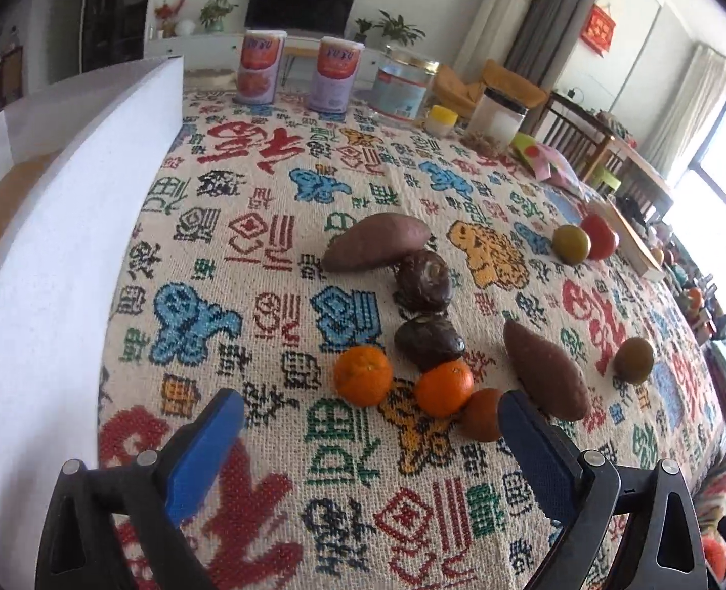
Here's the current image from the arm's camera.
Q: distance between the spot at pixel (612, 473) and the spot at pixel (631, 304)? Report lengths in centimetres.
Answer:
43.0cm.
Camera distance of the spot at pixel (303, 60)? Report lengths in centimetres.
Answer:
199.2cm.
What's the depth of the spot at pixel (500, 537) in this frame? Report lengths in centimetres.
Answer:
12.6cm.
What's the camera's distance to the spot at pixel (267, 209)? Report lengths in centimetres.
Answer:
24.7cm.
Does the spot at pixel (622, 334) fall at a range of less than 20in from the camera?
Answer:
Yes.
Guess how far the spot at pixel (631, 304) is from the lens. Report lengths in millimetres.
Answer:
335mm.
